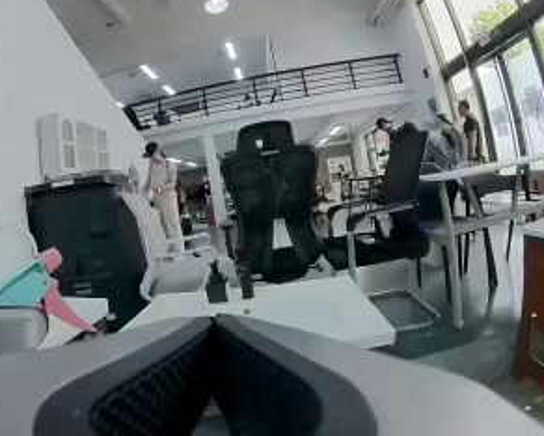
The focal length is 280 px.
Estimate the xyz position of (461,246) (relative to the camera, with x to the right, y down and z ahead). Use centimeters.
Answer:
(127.0, 21.6, 179.4)

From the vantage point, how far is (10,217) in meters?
1.023

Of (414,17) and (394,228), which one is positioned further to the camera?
(414,17)

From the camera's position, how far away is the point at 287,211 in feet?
5.032

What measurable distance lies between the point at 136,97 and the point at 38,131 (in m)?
4.803

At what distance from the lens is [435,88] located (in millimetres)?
4849

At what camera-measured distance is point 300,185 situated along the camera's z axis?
1492mm

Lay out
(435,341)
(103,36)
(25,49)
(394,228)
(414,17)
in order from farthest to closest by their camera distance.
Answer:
(103,36) → (414,17) → (25,49) → (394,228) → (435,341)

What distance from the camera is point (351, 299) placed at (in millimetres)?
833

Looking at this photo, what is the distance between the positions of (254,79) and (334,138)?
2458 mm

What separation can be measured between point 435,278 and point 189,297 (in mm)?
1843

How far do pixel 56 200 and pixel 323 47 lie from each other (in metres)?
6.278

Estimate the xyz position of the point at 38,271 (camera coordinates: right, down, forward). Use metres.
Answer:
(-0.151, 0.041, 0.147)

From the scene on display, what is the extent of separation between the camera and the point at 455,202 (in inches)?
76.27

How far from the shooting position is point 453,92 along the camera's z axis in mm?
4747

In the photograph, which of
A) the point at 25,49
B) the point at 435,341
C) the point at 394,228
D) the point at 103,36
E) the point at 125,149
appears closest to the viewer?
the point at 435,341

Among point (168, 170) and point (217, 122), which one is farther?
point (217, 122)

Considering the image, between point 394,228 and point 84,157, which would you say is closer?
point 394,228

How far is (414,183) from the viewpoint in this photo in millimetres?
1284

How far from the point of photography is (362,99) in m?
5.597

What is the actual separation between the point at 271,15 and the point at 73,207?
6.229m

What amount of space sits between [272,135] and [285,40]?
5.571 metres

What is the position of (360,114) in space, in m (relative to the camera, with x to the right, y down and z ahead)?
(2.008, -2.219, 5.955)
